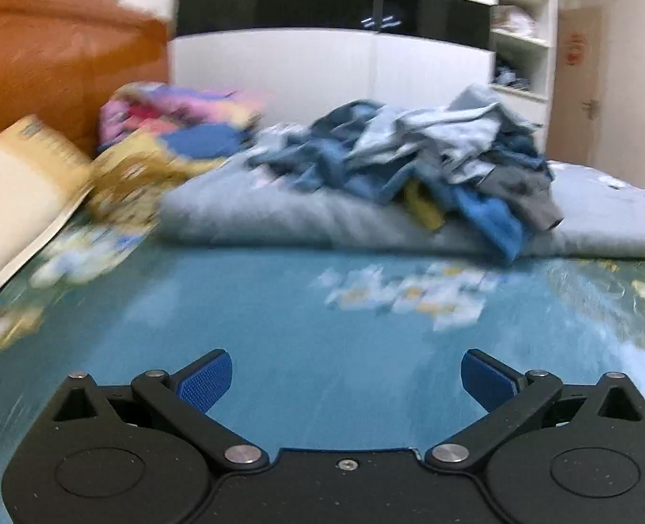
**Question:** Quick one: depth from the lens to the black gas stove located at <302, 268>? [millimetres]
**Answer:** Can't see any black gas stove

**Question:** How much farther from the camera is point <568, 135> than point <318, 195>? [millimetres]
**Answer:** 2115 millimeters

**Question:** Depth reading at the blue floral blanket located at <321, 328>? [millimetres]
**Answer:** 322 millimeters

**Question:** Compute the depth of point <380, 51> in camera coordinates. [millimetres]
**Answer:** 1538 millimeters

